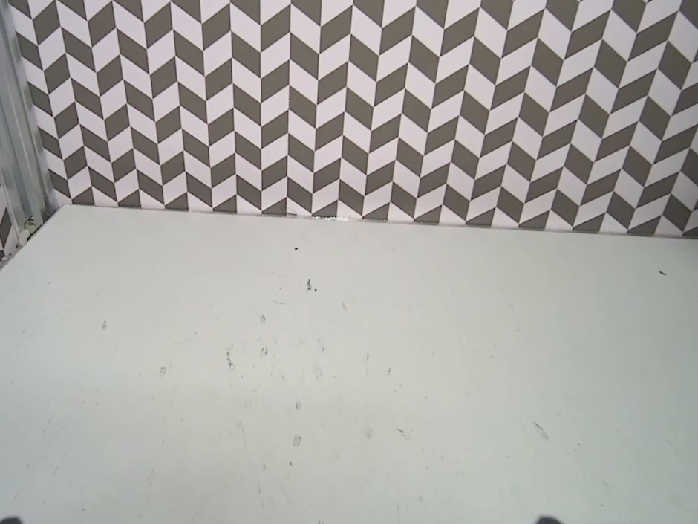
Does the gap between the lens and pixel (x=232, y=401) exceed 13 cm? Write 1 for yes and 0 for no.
1
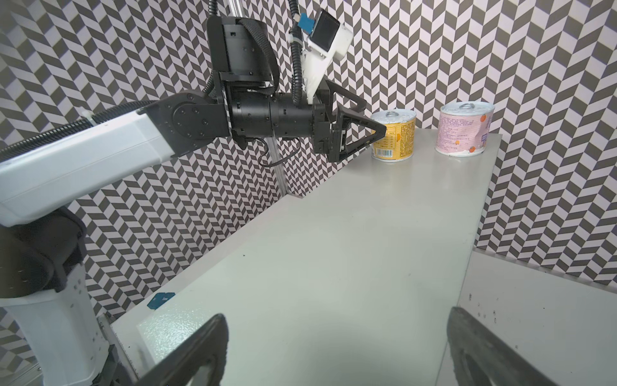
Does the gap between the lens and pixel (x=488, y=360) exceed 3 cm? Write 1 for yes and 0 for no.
1
